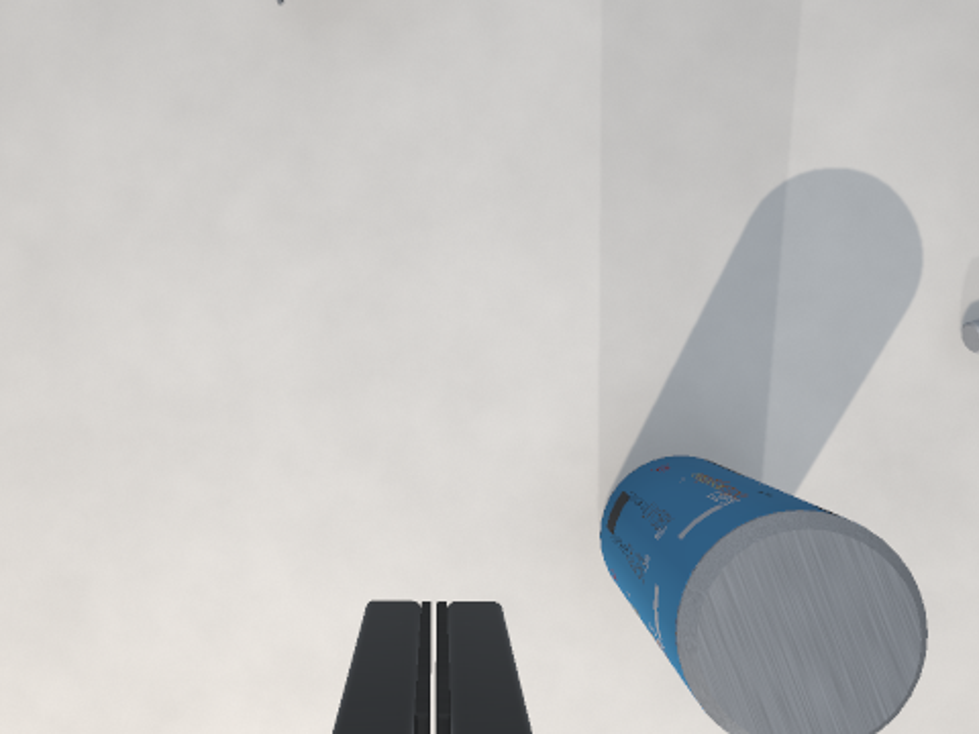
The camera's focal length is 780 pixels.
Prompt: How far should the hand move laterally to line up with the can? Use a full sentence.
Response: To be in line with the can, the fingertips should slide 8.6cm to the right.

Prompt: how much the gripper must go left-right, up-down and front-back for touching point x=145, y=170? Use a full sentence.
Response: To touch point x=145, y=170, the robot must shift its gripper 12.2cm to the left, 12.2cm up and 20.9cm forward.

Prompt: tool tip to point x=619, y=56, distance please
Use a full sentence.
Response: Point x=619, y=56 lies roughly 27.5cm from the fingertips.

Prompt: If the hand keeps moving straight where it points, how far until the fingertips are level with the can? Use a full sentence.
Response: The approach-axis offset between the TCP and the can is 7.8cm.

